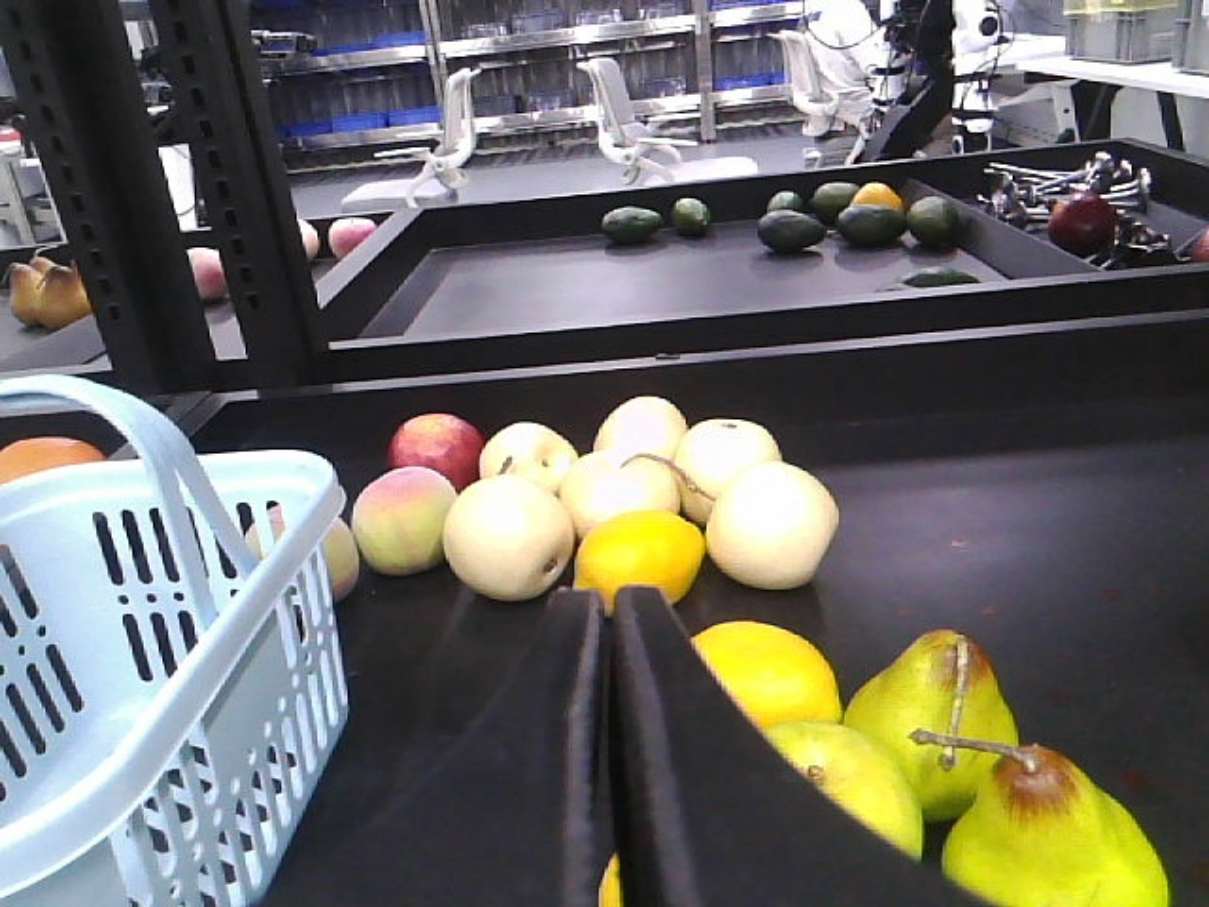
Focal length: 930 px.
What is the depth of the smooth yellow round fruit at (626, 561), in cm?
59.8
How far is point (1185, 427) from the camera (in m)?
0.753
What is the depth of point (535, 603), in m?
0.625
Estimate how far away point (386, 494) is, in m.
0.662
